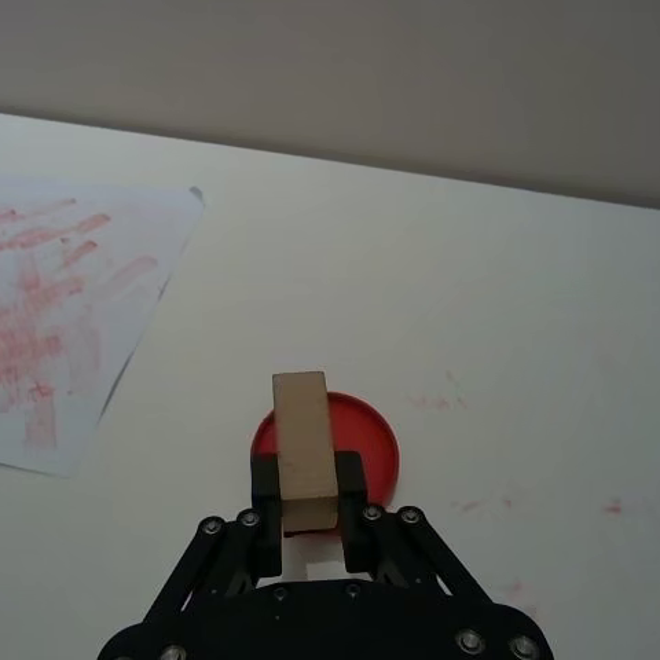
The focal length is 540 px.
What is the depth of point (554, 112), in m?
0.31
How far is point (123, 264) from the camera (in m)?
0.32
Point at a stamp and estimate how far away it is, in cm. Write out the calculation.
Location: (304, 446)
Edges: (299, 373), (311, 529)
Apparent size = sqrt((311 - 299)^2 + (529 - 373)^2) = 156 px
Physical size ≈ 5.0 cm
Distance = focal length * physical size / apparent size = 540 * 5.0 / 156 = 17.3 cm
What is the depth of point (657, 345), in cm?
27.1
